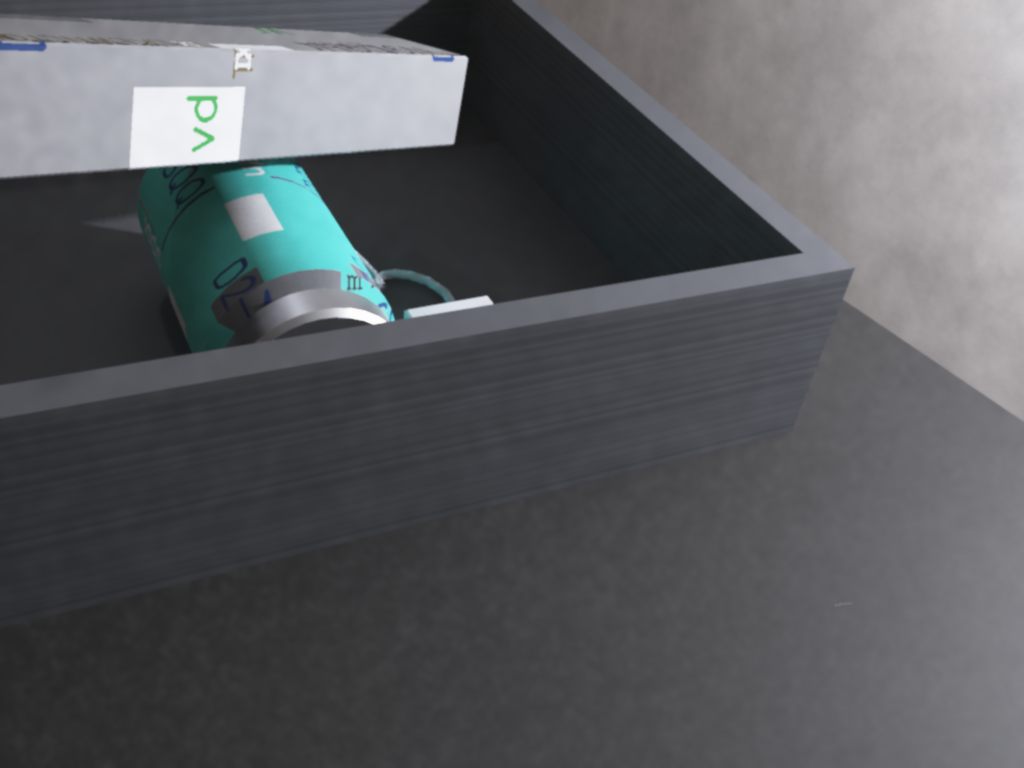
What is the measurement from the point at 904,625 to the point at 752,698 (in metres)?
0.065

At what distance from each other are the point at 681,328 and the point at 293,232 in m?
0.130

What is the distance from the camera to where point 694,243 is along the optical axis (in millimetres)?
439

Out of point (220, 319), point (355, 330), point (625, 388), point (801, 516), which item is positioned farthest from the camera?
point (801, 516)

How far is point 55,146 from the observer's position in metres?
0.305

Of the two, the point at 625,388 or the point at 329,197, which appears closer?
the point at 625,388

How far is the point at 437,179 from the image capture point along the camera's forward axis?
1.761 feet

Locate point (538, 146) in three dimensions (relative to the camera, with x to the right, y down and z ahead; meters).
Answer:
(0.013, -0.116, 0.540)

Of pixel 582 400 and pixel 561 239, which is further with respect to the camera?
pixel 561 239

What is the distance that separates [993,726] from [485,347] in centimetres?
18.8

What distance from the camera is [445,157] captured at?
21.88 inches

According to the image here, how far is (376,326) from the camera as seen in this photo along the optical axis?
316 mm

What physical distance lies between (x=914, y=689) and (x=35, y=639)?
0.842 feet

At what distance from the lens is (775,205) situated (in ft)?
1.336

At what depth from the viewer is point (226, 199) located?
0.375 metres

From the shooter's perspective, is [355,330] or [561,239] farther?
[561,239]

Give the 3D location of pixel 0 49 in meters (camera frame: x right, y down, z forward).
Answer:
(-0.130, -0.085, 0.282)

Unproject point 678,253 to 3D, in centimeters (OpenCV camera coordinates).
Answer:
(6.8, -5.3, 45.0)

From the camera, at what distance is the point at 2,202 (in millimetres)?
470

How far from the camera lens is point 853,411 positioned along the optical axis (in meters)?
0.441

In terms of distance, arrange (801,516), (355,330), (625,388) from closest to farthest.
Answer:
1. (355,330)
2. (625,388)
3. (801,516)

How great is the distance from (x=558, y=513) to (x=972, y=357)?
0.577 m

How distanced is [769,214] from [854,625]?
147mm
